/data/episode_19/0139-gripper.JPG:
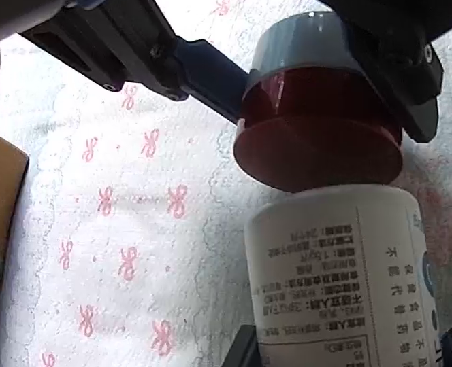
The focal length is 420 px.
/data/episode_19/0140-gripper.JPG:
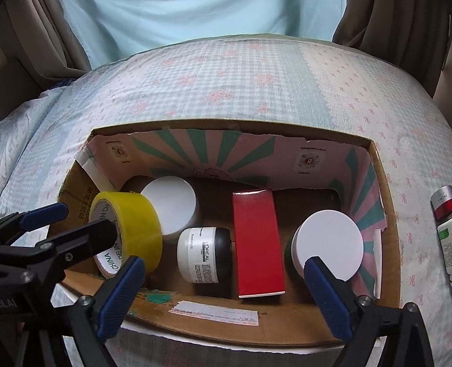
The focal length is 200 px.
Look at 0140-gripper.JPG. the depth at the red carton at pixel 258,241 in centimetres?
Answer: roughly 17.0 cm
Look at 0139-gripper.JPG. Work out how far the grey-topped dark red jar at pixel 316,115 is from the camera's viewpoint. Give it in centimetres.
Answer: roughly 10.9 cm
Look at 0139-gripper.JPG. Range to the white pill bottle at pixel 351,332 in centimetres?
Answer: roughly 8.4 cm
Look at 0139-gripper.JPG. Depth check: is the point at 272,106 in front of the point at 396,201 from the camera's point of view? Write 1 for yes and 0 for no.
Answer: 0
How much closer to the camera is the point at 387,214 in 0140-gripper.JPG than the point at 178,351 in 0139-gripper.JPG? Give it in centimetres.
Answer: 4.9 cm
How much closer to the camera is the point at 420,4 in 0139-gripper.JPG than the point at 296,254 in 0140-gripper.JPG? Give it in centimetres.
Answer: 7.6 cm
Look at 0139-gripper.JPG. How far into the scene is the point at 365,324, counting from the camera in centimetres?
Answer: roughly 8.4 cm
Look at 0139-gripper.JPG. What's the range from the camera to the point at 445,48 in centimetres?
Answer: roughly 15.8 cm
